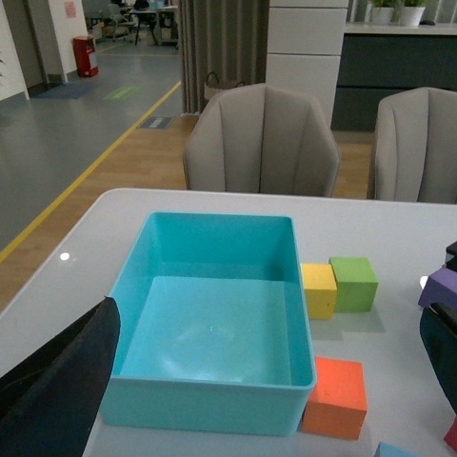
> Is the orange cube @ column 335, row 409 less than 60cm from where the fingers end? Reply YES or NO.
YES
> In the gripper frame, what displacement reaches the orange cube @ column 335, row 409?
right by 9.8cm, then down by 28.4cm, then forward by 17.0cm
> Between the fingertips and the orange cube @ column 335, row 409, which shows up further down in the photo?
the orange cube @ column 335, row 409
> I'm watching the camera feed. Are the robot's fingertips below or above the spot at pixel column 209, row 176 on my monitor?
below
